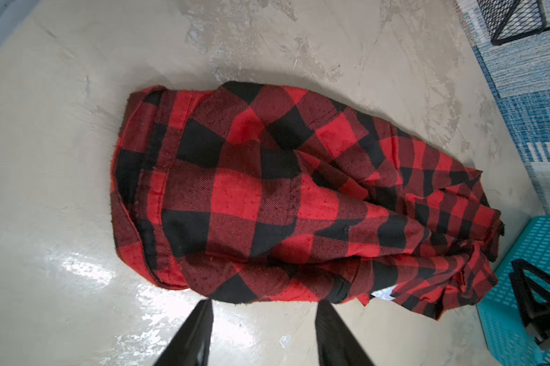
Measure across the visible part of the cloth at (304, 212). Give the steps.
Actual size ≈ 19.9 cm
Edges: (298, 300), (314, 92)
Size in pixels = √((314 - 298)² + (300 - 92)²) = 209 px
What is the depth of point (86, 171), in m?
0.199
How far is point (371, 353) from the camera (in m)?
0.378
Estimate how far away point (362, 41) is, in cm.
29.8
